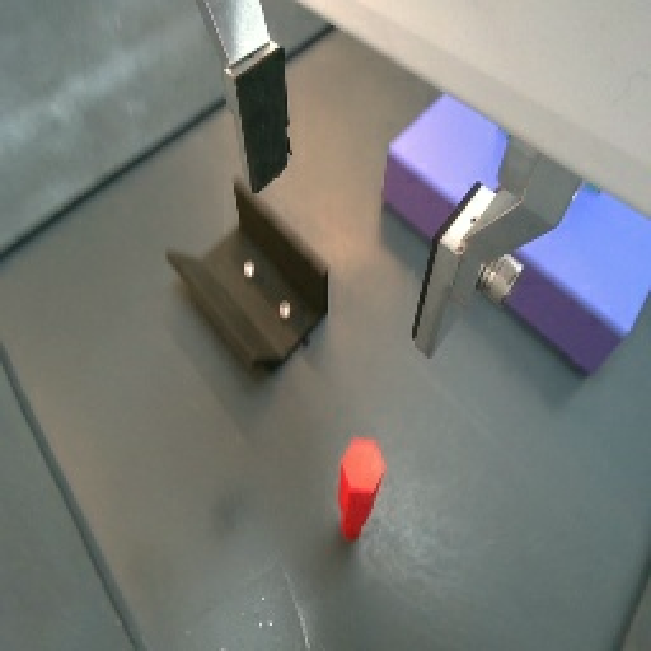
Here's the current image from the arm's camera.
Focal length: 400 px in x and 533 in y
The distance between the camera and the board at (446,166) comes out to 370 mm.
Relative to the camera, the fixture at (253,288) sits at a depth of 372 mm.
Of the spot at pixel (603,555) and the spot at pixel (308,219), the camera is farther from the spot at pixel (308,219).
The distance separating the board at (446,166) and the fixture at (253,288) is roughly 200 mm.
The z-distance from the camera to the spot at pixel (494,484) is 300 mm.
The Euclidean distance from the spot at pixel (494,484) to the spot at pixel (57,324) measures 392 mm.
